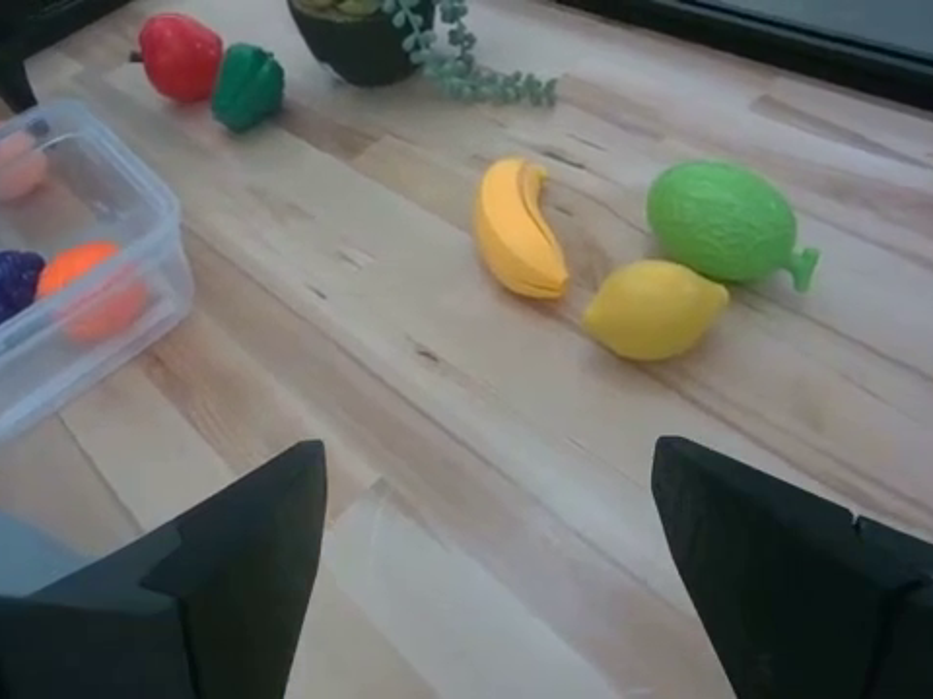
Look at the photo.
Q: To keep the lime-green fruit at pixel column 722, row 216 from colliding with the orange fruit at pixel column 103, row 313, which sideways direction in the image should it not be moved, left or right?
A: left
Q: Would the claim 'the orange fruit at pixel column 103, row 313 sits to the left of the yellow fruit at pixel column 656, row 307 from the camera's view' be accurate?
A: yes
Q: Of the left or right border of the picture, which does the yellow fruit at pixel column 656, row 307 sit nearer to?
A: right
